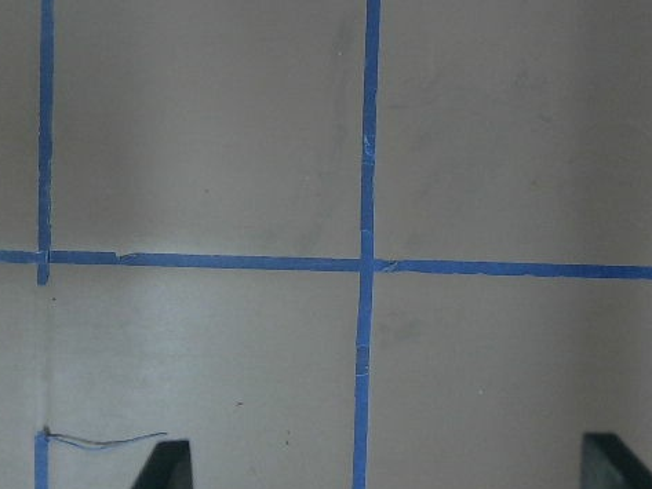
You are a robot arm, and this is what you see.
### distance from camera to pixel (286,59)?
approximately 47.6 centimetres

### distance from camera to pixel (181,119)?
approximately 48.2 centimetres

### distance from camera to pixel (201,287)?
approximately 49.4 centimetres

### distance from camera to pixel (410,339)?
approximately 49.4 centimetres

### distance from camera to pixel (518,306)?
approximately 49.0 centimetres

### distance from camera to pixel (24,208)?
approximately 49.1 centimetres

